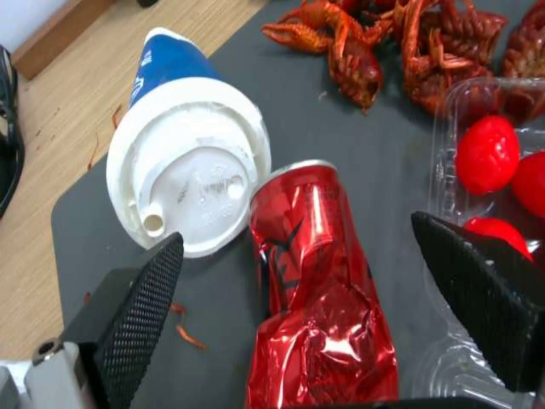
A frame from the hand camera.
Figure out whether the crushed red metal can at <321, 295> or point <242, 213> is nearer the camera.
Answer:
It's the crushed red metal can at <321, 295>.
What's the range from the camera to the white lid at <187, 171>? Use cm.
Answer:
Roughly 14.4cm from the viewpoint.
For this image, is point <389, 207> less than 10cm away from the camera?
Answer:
no
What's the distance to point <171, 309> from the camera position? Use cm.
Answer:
It's 19.6cm away.
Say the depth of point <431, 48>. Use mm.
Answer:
The camera is 181mm from point <431, 48>.
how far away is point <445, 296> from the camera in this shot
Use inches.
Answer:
Depth: 3.9in.
